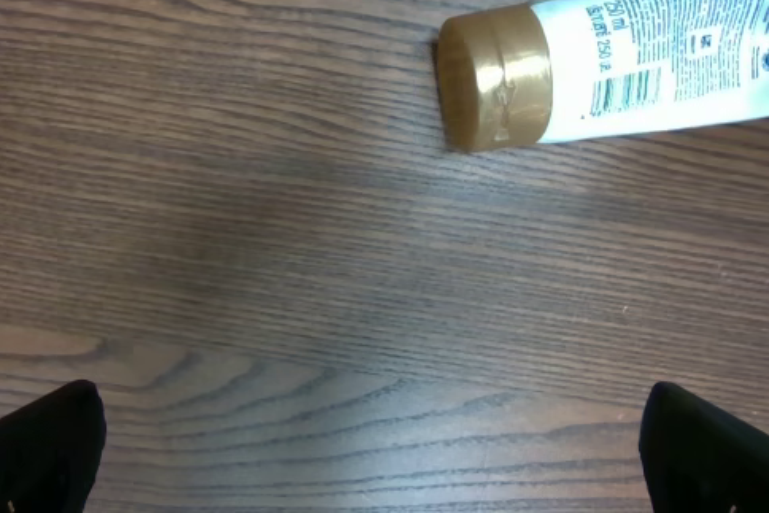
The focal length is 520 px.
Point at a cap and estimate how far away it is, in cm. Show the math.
Position in the image: (494, 75)
Endpoints: (486, 12), (504, 146)
Apparent size = √((504 − 486)² + (146 − 12)²) = 135 px
True size ≈ 4.4 cm
Depth = focal length × true size / apparent size = 520 × 4.4 / 135 = 16.9 cm
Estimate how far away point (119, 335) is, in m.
0.232
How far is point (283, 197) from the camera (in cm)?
22.0
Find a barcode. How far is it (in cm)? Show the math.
Position in the image: (625, 92)
Endpoints: (593, 100), (658, 85)
Apparent size = √((658 − 593)² + (100 − 85)²) = 67 px
True size ≈ 2.3 cm
Depth = focal length × true size / apparent size = 520 × 2.3 / 67 = 17.9 cm
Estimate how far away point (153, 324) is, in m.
0.231
